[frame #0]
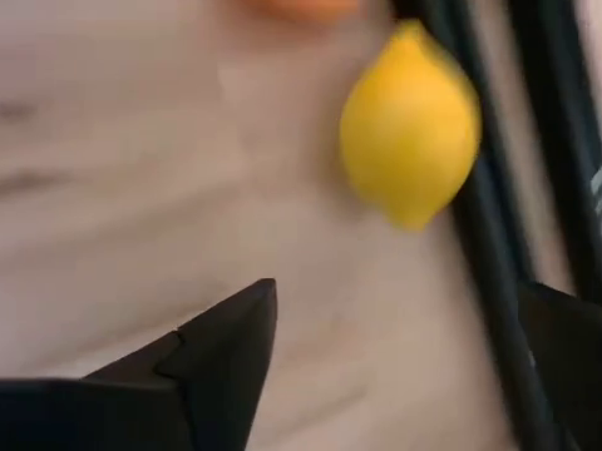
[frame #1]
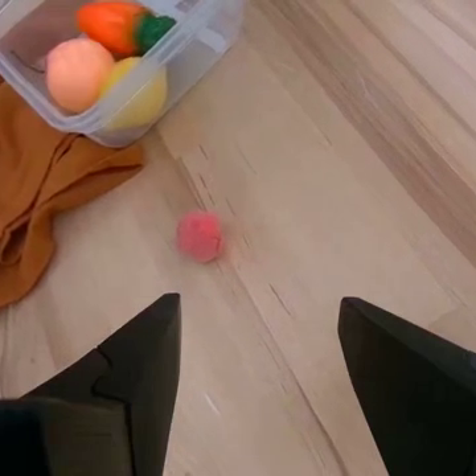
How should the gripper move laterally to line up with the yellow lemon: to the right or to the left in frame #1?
Left
